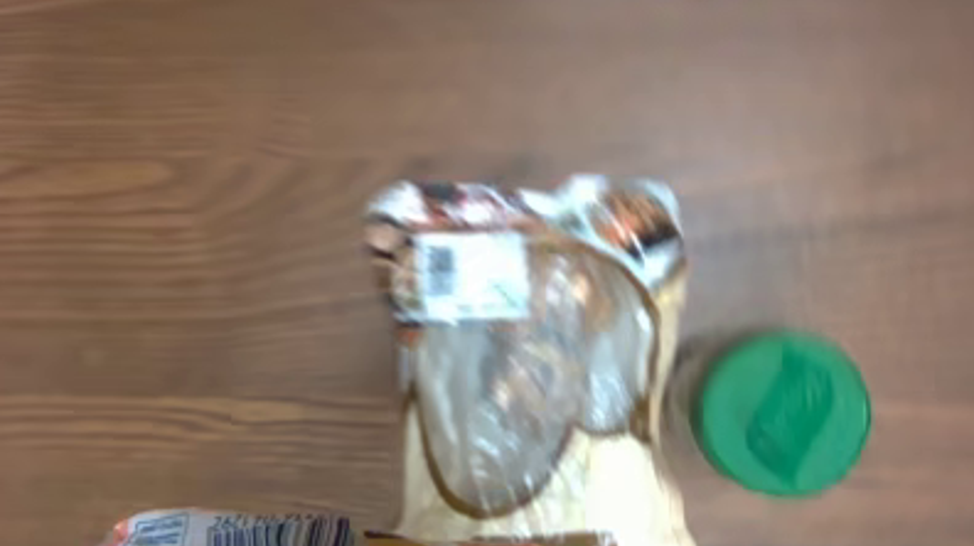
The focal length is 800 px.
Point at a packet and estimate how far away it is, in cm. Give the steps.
Location: (530, 276)
Edge pixels: (404, 416), (660, 406)
Apparent size = √((660 - 404)² + (416 - 406)²) = 256 px
Physical size ≈ 12.9 cm
Depth = focal length · physical size / apparent size = 800 · 12.9 / 256 = 40.3 cm
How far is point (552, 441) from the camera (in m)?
0.401
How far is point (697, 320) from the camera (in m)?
0.399
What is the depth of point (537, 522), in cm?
39.8
